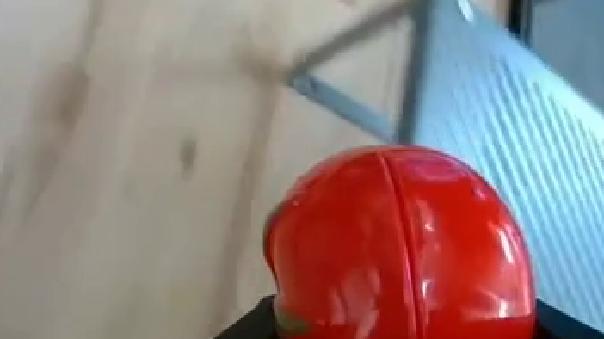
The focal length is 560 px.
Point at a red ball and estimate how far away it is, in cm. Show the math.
Position in the image: (398, 257)
Opposite edges: (278, 319), (532, 283)
Size in pixels = √((532 − 278)² + (319 − 283)²) = 257 px
True size ≈ 4.1 cm
Depth = focal length × true size / size in pixels = 560 × 4.1 / 257 = 8.9 cm
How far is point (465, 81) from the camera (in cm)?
28.0
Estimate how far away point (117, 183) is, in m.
0.296
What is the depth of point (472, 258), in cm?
8.4
